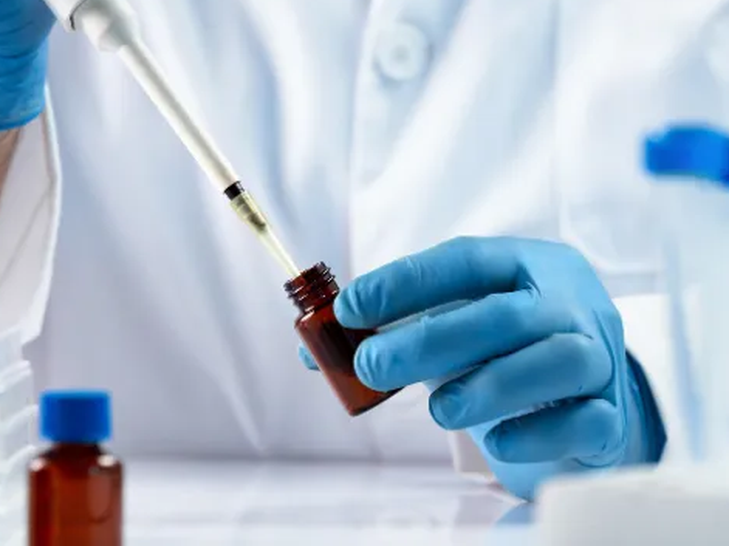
In this photo, of the test tube at x=687, y=252 and the glass vial at x=330, y=337, the more distant one is the glass vial.
In this photo, of the blue nitrile glove at x=508, y=356 and the spot at x=489, y=28, the more distant one is the spot at x=489, y=28.
In this photo, of the pipette shaft and the spot at x=613, y=87, the more distant one is the spot at x=613, y=87.
